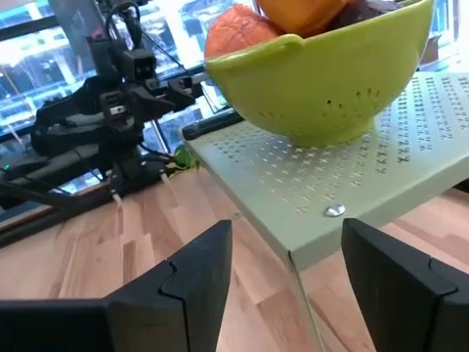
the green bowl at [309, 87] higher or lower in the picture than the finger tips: Higher
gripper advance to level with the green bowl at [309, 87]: 70 millimetres
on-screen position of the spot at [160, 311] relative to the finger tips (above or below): Below
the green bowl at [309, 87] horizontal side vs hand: Right
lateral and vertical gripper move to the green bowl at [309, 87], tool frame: 13 millimetres right, 42 millimetres up
